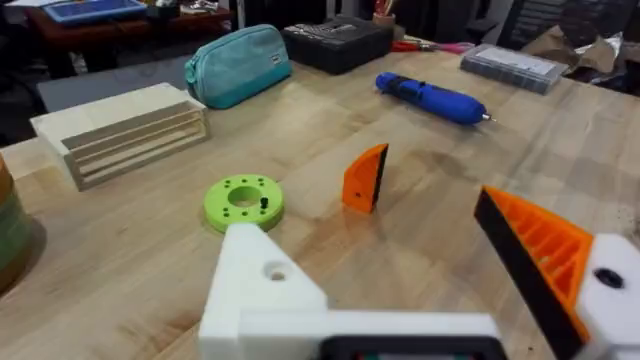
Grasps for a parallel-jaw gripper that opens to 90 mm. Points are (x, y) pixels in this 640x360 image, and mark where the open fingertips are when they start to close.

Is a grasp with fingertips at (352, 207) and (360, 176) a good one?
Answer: No

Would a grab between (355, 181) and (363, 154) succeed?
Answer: Yes

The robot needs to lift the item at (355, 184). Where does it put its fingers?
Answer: [[350, 158], [385, 176]]

